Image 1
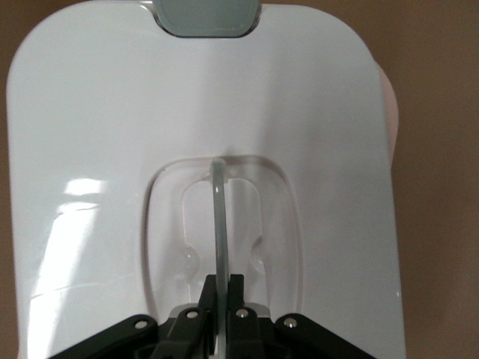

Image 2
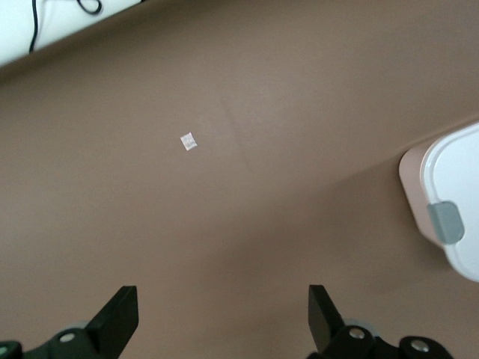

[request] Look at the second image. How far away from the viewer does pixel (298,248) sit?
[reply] Its depth is about 575 mm.
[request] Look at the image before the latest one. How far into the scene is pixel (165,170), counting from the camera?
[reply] Around 196 mm.
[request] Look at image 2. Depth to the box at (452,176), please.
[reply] About 417 mm from the camera.
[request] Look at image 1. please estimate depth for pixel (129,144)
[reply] 191 mm.
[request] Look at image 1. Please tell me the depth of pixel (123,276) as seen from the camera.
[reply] 187 mm, roughly.
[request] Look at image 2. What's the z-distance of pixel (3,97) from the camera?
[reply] I'd estimate 556 mm.
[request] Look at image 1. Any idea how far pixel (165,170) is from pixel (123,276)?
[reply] Estimated: 74 mm.
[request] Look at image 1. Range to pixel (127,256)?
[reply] I'd estimate 189 mm.
